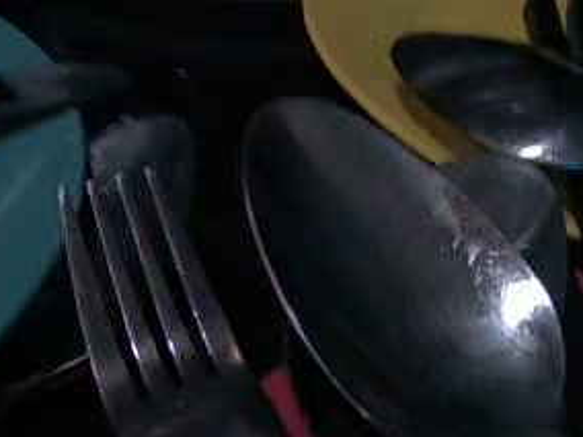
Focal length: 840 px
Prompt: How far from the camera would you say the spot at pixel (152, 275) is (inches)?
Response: It's about 5.3 inches away.

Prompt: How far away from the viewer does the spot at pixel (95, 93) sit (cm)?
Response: Approximately 20.4 centimeters.

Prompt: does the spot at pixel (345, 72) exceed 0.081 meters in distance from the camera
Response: Yes.

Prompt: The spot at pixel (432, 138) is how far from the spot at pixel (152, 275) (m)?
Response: My estimate is 0.074 meters.

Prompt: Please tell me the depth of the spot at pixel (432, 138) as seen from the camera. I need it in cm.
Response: That's 18.2 centimeters.

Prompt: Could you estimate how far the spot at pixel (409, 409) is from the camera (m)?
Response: The spot at pixel (409, 409) sits about 0.113 meters away.

